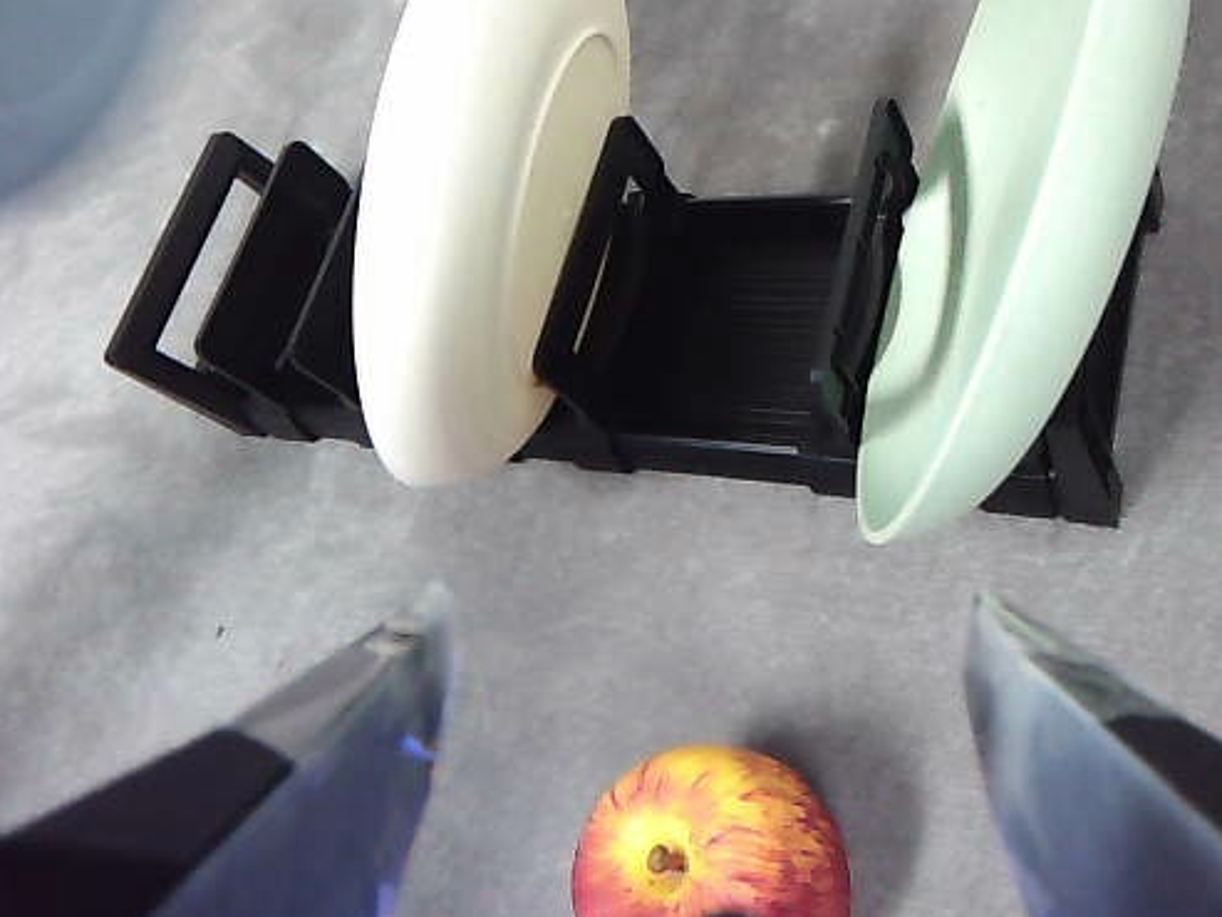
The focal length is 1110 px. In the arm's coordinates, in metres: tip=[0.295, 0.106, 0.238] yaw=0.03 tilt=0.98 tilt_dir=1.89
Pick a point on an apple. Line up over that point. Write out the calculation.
Apple: pixel (710, 829)
Going straight down, the gripper lands at: (1021, 901)
Gap right in the image ~ -0.068 m
Gap up in the image ~ 0.012 m
Image right, in the arm's axes = (cos(yaw), sin(yaw)) = (cos(0.03), sin(0.03)) = (1.000, 0.030)
Image up, in the arm's axes = (-sin(yaw), cos(yaw)) = (-0.030, 1.000)
Move = gap right * image right + gap up * image up = -0.068 * (1.000, 0.030) + 0.012 * (-0.030, 1.000) = (-0.068, 0.010) m
New position = tip + move = (0.295, 0.106) + (-0.068, 0.010) = (0.227, 0.116) m
Distance to move = sqrt((-0.068)**2 + 0.010**2) = 0.069 m
Lined up already (within 0.02 m)? 0.069 >= 0.02, so no
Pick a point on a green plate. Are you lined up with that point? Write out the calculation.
Green plate: pixel (1057, 105)
Going straight down, the gripper lands at: (1021, 901)
Gap right in the image ~ 0.051 m
Gap up in the image ~ 0.113 m
Image right, in the arm's axes = (cos(yaw), sin(yaw)) = (cos(0.03), sin(0.03)) = (1.000, 0.030)
Image up, in the arm's axes = (-sin(yaw), cos(yaw)) = (-0.030, 1.000)
Move = gap right * image right + gap up * image up = 0.051 * (1.000, 0.030) + 0.113 * (-0.030, 1.000) = (0.048, 0.115) m
New position = tip + move = (0.295, 0.106) + (0.048, 0.115) = (0.343, 0.221) m
Distance to move = sqrt(0.048**2 + 0.115**2) = 0.125 m
Lined up (within 0.02 m)? 0.125 >= 0.02, so no
